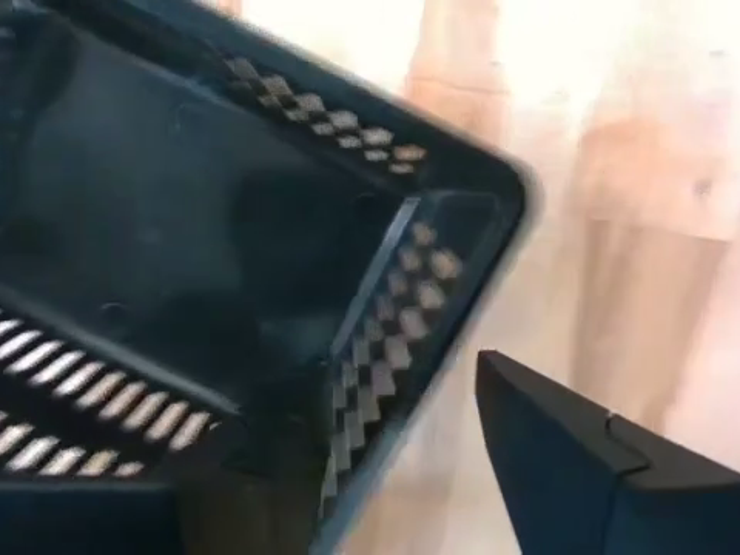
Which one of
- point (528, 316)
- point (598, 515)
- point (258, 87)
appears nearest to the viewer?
point (598, 515)

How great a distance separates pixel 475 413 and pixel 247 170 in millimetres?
91

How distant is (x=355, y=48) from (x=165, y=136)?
0.052m

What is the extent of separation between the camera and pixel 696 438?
0.135 metres

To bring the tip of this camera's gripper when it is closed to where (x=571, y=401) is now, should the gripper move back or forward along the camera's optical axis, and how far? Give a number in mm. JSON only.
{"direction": "back", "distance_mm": 29}

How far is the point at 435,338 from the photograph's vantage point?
89 mm

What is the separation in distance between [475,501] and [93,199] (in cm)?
13.9

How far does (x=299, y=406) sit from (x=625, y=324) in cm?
9.4

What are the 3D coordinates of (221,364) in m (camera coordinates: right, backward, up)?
(-0.042, -0.141, -0.025)

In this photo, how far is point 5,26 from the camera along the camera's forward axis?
124 mm

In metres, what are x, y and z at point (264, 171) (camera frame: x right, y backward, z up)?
(-0.026, -0.124, 0.026)

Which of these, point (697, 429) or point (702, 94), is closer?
point (702, 94)

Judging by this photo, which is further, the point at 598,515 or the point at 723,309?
the point at 723,309

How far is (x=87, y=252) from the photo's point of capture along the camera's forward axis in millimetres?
135

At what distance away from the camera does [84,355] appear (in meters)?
0.134

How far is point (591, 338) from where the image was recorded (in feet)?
0.433

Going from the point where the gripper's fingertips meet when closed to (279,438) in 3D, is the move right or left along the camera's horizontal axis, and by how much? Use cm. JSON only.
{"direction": "left", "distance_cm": 2.0}

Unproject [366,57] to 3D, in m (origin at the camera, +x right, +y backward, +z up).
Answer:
(-0.001, -0.121, 0.053)

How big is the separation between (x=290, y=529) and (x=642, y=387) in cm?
10.6

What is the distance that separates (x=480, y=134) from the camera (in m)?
0.123

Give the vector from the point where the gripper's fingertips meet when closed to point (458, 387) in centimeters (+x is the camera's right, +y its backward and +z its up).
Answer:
(1.7, -3.2, -1.1)

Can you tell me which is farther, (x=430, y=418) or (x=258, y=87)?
(x=430, y=418)

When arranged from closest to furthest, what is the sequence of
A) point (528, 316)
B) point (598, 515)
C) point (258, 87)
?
point (598, 515)
point (258, 87)
point (528, 316)

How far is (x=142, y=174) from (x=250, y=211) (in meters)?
0.030

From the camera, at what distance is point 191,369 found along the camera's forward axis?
5.57 inches

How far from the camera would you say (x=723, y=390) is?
0.430 feet

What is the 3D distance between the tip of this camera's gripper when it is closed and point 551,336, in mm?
47
